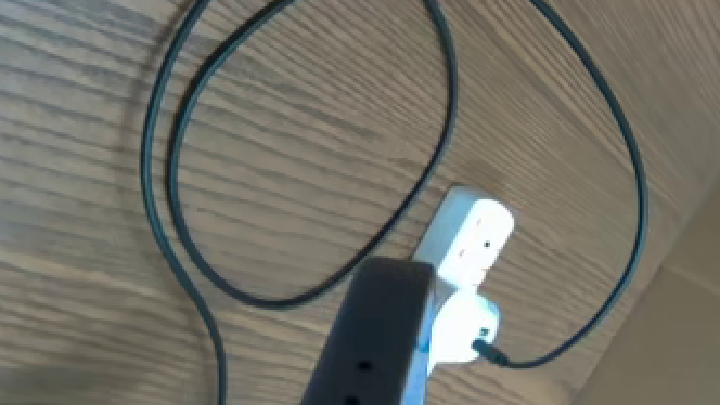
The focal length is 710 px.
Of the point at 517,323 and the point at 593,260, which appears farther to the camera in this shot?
the point at 593,260

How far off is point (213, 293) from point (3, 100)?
15.3 centimetres

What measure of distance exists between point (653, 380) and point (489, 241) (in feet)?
1.244

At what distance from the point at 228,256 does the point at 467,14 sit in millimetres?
193

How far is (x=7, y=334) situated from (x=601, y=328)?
61.1cm

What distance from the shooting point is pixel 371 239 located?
0.442 m

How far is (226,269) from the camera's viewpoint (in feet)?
1.224

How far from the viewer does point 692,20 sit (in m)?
0.588

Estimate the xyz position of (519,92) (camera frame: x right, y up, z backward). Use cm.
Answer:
(10.4, 7.2, -47.7)

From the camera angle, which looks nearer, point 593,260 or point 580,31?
point 580,31

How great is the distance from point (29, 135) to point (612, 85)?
0.427 meters

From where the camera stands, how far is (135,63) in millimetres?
294

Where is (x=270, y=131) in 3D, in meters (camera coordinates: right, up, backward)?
(-0.045, 0.035, -0.355)

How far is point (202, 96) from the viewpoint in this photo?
1.053 feet

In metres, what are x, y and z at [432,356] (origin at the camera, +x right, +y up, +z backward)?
(0.045, -0.098, -0.443)

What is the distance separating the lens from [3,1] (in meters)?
0.251

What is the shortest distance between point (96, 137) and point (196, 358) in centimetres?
14.7

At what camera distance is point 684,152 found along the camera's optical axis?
685 mm

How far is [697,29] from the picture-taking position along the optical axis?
599 mm

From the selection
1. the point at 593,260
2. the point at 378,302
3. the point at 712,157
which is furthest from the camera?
the point at 712,157

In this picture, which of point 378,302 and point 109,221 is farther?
point 109,221

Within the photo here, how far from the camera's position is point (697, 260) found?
2.455ft

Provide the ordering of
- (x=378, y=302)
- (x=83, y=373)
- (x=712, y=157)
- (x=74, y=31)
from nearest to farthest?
(x=378, y=302)
(x=74, y=31)
(x=83, y=373)
(x=712, y=157)
